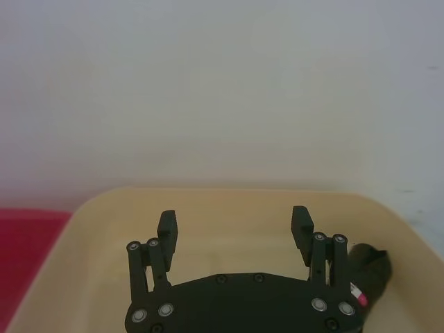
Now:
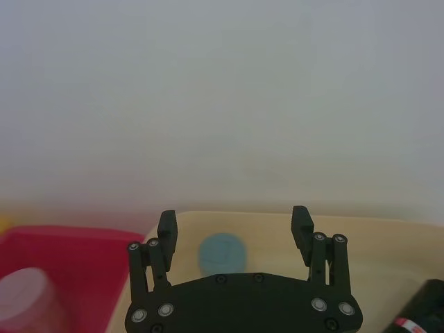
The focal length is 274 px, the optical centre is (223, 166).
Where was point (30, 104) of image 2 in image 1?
out of view
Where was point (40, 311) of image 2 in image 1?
out of view
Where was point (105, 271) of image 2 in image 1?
[17, 263]
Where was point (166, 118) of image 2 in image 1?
[100, 83]
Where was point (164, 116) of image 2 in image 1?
[98, 80]
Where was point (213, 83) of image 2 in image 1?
[153, 46]
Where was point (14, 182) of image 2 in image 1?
out of view
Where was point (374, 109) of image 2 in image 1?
[304, 86]
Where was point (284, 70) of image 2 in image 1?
[223, 39]
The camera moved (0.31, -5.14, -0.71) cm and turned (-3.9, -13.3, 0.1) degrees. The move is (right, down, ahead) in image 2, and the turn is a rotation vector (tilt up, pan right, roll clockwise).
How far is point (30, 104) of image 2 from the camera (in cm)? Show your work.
Same point in image 1: out of view, so can't triangulate
Depth ~ 29.5 cm
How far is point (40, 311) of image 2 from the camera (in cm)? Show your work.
Same point in image 1: out of view, so can't triangulate
Depth ~ 25.0 cm
